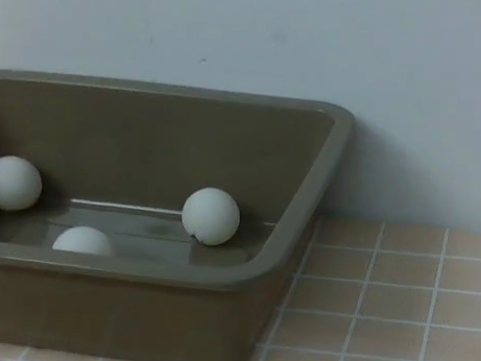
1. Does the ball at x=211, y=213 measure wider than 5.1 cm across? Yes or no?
no
